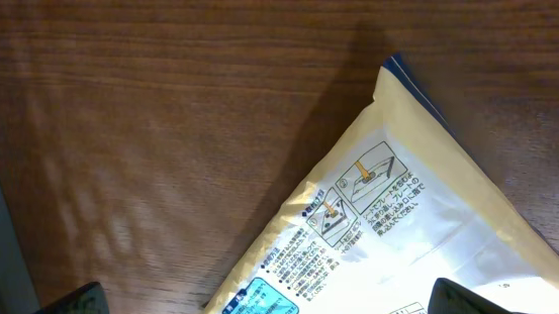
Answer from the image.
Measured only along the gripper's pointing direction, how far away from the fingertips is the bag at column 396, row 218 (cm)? 4.5 cm
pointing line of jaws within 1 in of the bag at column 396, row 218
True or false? False
